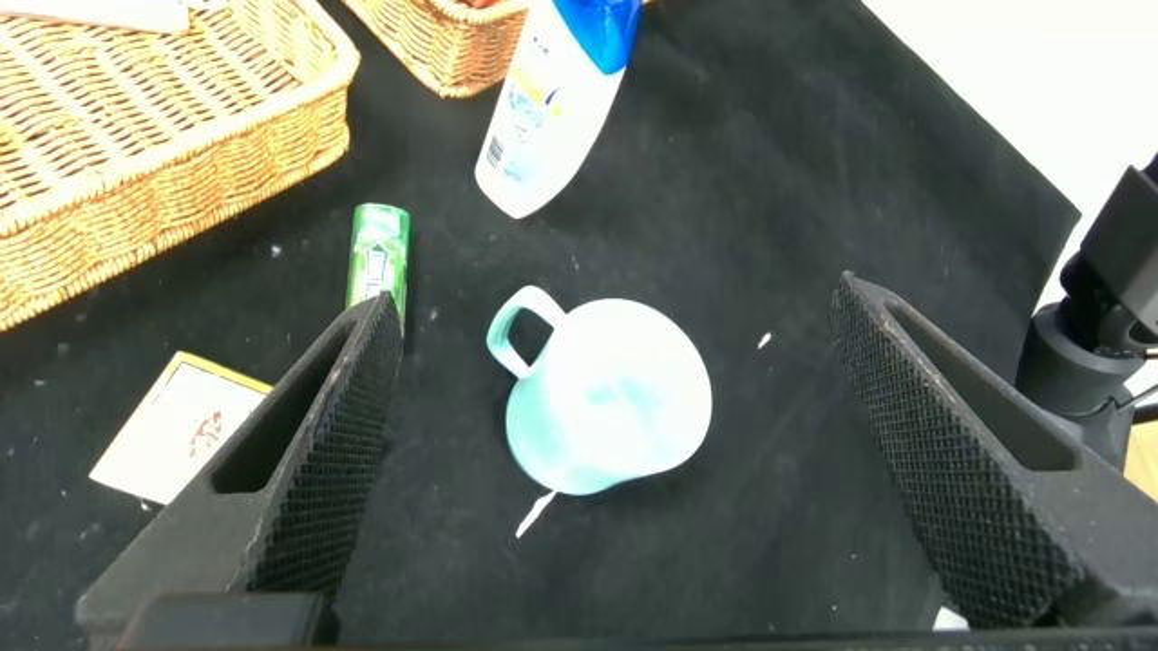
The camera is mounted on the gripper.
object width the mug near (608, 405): 96 millimeters.
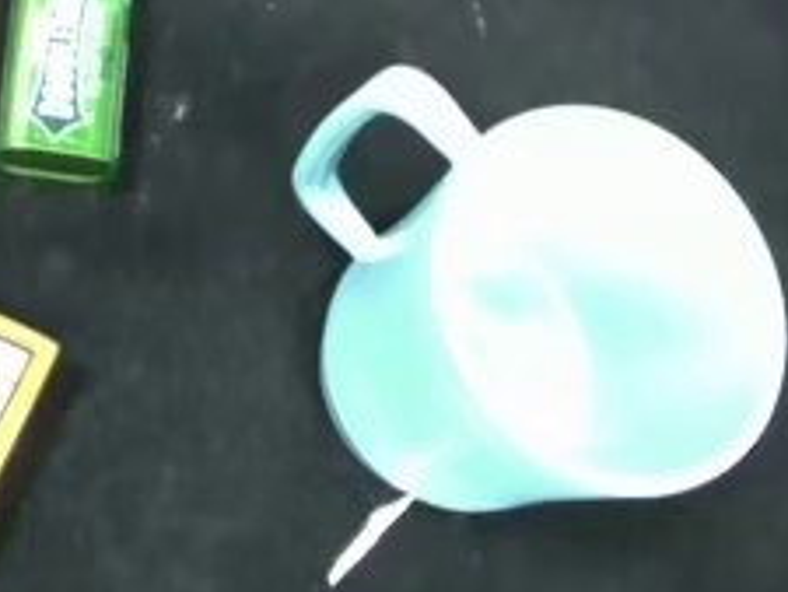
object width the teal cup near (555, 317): 97 millimeters.
